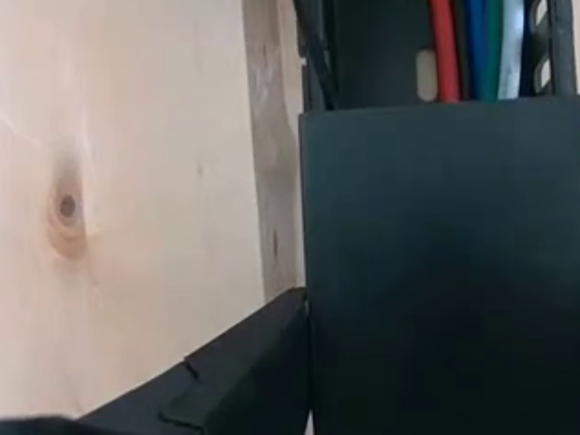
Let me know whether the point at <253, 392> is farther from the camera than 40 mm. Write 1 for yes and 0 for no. 1
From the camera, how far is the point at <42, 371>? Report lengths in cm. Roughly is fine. 17 cm
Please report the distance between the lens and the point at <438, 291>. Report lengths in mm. 95 mm
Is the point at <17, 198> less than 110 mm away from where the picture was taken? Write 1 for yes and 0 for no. 0
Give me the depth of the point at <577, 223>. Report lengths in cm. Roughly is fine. 9 cm
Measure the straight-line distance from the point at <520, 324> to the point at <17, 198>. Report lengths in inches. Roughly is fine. 5 in
